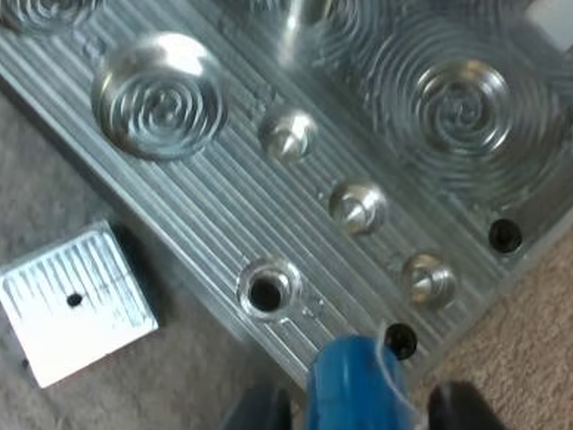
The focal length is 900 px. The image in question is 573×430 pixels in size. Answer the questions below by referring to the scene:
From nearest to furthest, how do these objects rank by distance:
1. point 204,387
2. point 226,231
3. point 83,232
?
point 226,231 < point 83,232 < point 204,387

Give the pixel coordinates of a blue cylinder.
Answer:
[353, 421]

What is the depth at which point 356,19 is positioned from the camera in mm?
280

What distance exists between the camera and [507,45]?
0.927 ft

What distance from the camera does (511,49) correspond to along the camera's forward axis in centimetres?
28.2

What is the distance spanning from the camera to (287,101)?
0.27 metres

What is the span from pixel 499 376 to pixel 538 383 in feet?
0.05

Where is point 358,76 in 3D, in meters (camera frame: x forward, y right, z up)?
(0.277, 0.022, 0.043)

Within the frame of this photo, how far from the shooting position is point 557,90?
28.1cm

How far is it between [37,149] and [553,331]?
196 millimetres

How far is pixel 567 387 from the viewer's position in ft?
1.06

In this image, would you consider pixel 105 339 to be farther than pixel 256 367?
No

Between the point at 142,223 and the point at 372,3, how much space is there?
9.9cm

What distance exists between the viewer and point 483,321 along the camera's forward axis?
0.33m

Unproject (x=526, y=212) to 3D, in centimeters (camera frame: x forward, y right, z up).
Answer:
(27.4, 7.4, 0.1)

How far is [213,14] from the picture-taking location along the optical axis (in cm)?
27.7

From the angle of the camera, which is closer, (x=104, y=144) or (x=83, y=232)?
(x=104, y=144)

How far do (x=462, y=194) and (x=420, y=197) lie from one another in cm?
1.3
